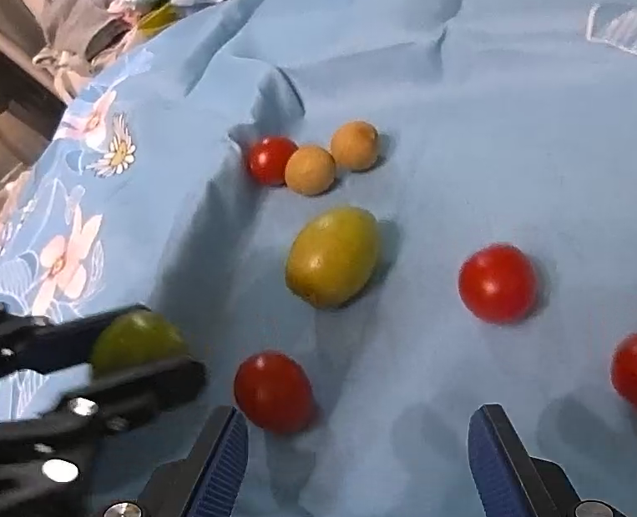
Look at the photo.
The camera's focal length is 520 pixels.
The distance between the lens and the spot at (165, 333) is 17.7 centimetres.
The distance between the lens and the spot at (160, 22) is 68.8 centimetres.
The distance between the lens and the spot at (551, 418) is 15.1 centimetres.
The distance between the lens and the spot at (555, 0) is 28.0 centimetres.
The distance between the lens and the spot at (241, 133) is 28.8 centimetres.
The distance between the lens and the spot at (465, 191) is 23.0 centimetres.
